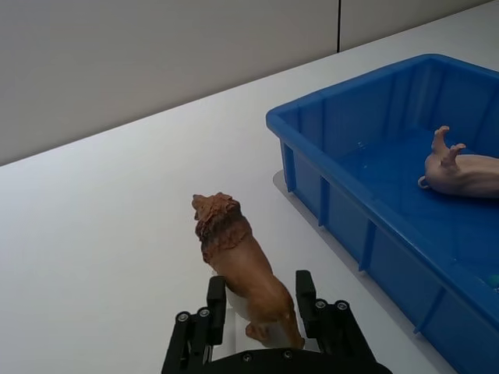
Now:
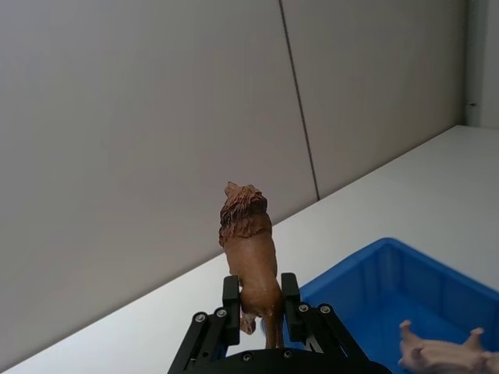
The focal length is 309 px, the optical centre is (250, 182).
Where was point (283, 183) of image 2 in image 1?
[301, 21]
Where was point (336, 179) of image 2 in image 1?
[362, 33]
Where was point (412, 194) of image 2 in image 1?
[450, 52]
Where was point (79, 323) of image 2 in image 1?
[56, 141]
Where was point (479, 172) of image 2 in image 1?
out of view
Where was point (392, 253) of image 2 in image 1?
[431, 74]
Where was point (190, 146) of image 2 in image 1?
out of view
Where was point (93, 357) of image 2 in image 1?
[70, 166]
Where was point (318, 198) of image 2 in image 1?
[338, 50]
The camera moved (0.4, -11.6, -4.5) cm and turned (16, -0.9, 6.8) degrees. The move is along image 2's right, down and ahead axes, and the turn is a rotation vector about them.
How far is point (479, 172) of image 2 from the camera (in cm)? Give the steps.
Match in image 1: out of view, so can't triangulate
Estimated depth ≈ 53.0 cm
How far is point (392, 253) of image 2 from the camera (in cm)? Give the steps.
Match in image 1: (431, 74)
Lens distortion: small
Without the rotation = (431, 74) rotated by (-16, 0.9, -6.8) degrees = (417, 144)
Disparity in y = 144 − 253 = -109 px
Pixels from centre = 144 − 182 = -38 px
Depth = (focal length × move down − pixels from centre × move ahead) ÷ disparity = (309 × (-11.6) − (-38) × (-4.5)) ÷ (-109) = (-3584.4 − 171) ÷ (-109) = -3755.4 ÷ (-109) = 34.5 cm
